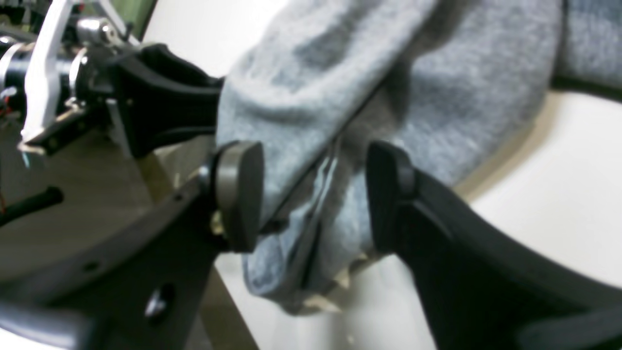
**For this photo, is pixel (x=147, y=32) or pixel (x=180, y=50) closer to the camera?**
Pixel (x=180, y=50).

